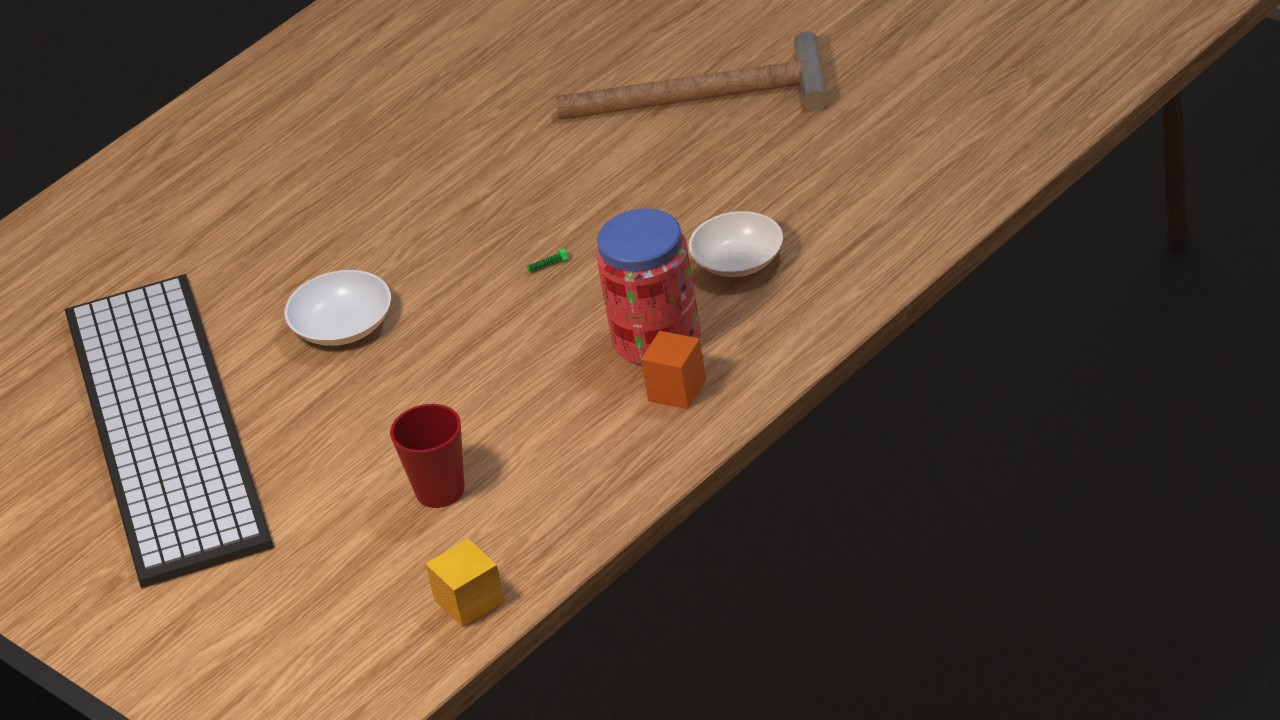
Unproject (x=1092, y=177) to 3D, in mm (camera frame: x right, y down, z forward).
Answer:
(651, -262, 4974)

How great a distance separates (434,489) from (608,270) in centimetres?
27.4

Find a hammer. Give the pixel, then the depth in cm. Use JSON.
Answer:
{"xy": [711, 85], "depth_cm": 370.1}

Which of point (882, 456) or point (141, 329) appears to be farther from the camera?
point (882, 456)

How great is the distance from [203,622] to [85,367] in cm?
40.0

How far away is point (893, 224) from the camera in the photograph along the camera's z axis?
3.515m

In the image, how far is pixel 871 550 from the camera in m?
4.459

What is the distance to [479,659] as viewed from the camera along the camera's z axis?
3126 millimetres

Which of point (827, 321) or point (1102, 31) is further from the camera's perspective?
point (1102, 31)

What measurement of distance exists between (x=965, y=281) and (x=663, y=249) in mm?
1581

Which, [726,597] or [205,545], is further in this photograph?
[726,597]

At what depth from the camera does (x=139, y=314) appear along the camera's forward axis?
3.542 meters

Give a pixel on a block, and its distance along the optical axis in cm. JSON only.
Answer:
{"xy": [465, 582], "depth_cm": 313.5}

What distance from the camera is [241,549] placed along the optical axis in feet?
10.700

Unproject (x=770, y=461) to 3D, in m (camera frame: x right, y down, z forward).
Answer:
(0.174, 0.135, 4.612)

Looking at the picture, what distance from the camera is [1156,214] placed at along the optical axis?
489.2 centimetres

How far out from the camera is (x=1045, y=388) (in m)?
4.648

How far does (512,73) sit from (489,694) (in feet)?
3.031

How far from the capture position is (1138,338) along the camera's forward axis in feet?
15.416
